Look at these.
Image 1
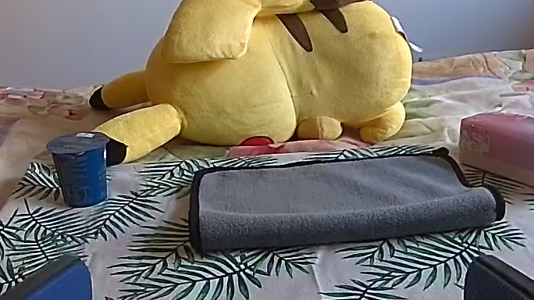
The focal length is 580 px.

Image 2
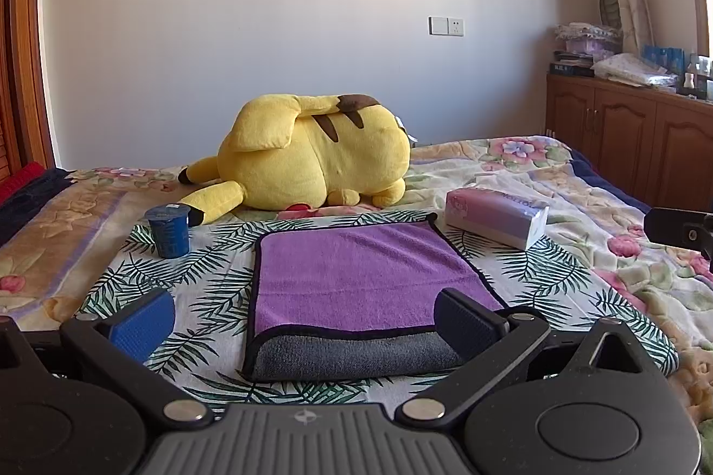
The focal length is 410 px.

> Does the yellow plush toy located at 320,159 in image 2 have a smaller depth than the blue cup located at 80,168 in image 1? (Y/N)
N.
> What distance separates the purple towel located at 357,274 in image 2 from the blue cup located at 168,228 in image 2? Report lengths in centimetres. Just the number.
25.8
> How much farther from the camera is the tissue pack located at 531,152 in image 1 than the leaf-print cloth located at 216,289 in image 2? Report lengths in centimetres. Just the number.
10.9
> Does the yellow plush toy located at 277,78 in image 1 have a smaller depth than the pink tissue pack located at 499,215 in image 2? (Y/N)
N.
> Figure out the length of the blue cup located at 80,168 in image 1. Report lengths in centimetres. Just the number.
7.4
